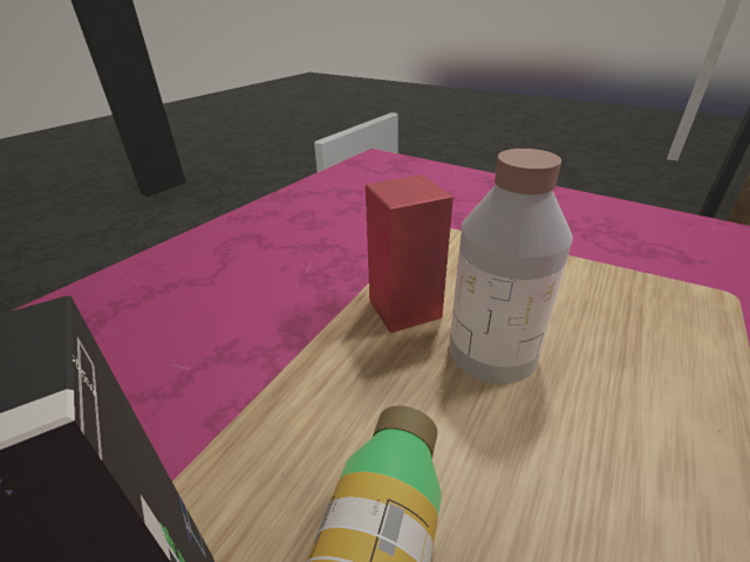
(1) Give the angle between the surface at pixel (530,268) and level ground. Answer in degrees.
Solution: 90
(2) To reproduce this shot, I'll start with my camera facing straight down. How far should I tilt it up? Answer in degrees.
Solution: 55
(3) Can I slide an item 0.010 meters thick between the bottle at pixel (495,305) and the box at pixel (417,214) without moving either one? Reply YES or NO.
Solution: YES.
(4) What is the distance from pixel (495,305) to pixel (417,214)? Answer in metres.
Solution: 0.071
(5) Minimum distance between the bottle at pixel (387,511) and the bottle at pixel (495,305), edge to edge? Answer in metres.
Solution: 0.064
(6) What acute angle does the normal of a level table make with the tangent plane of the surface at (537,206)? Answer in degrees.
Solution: 32
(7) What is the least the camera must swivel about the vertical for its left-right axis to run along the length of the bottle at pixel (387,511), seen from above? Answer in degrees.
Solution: 73
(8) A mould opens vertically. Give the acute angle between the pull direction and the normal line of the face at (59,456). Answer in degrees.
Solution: 90
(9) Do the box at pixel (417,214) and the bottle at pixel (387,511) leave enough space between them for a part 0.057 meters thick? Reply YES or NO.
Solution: YES.
